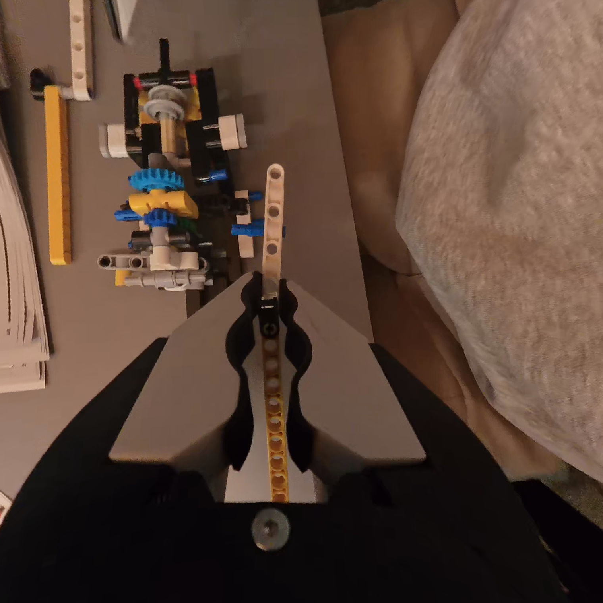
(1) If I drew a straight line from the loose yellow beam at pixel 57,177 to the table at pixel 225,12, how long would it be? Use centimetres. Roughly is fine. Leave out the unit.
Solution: 14
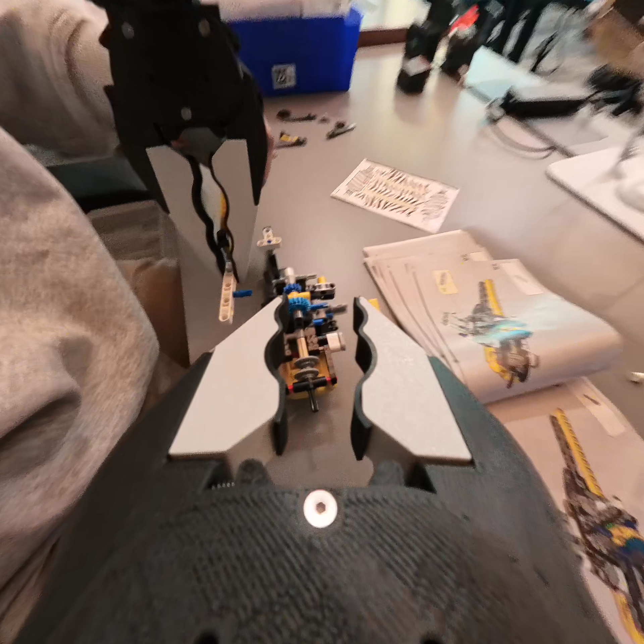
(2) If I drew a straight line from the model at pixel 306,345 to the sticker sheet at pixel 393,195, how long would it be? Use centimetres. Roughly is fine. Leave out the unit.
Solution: 27
